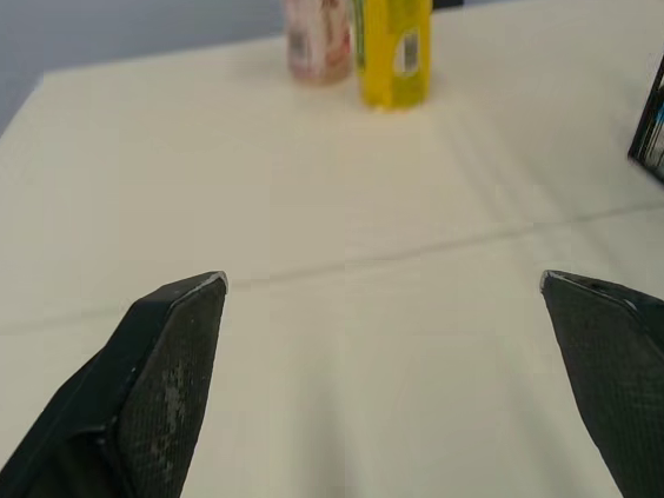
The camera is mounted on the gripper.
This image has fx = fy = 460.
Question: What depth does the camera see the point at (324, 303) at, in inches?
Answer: about 10 inches

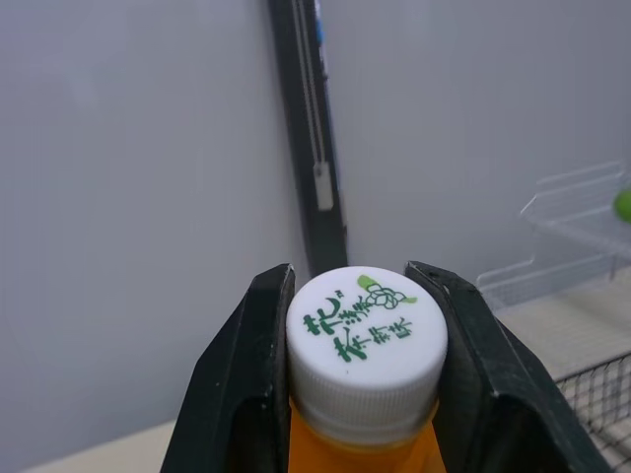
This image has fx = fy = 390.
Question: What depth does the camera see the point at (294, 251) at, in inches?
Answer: about 25 inches

